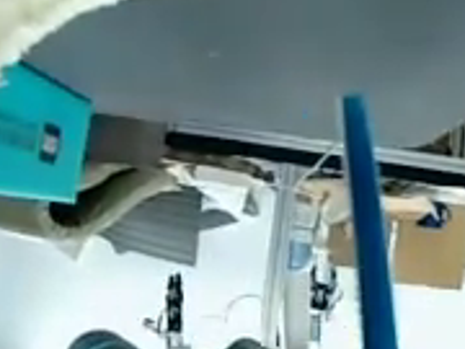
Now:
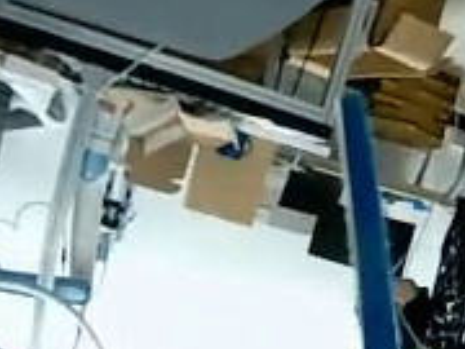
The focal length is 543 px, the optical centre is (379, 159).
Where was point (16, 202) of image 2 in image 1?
[225, 298]
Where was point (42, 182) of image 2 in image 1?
[249, 276]
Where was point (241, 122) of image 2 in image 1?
[437, 194]
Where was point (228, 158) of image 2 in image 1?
[429, 229]
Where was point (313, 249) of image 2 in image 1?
out of view
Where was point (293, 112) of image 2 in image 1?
out of view
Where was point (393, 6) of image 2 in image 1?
out of view
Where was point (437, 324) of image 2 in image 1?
out of view
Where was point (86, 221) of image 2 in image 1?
[296, 306]
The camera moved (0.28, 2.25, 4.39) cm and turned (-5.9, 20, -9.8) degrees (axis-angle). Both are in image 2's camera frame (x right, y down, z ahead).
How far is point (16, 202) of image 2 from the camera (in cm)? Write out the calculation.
Match in image 1: (225, 298)
Lens distortion: too large to triangulate
Estimated depth ≈ 267.7 cm
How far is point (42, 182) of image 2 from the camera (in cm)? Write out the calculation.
Match in image 1: (249, 276)
Lens distortion: too large to triangulate
Estimated depth ≈ 274.7 cm
